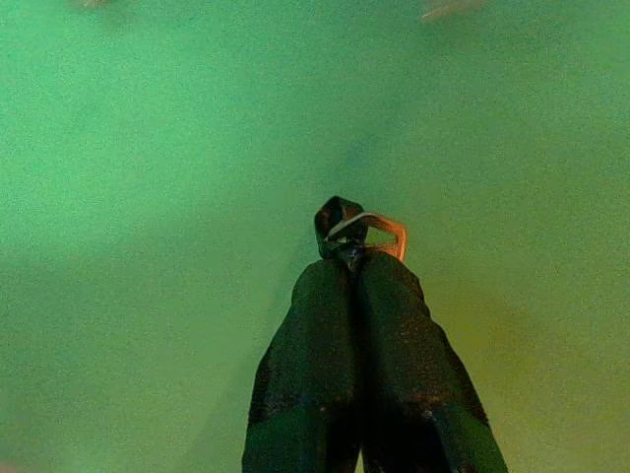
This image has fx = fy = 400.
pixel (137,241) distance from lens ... 140 mm
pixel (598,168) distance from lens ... 96 mm
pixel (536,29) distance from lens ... 91 mm
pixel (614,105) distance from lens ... 92 mm
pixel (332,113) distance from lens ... 108 mm
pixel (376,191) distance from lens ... 109 mm
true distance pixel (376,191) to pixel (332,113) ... 24 mm
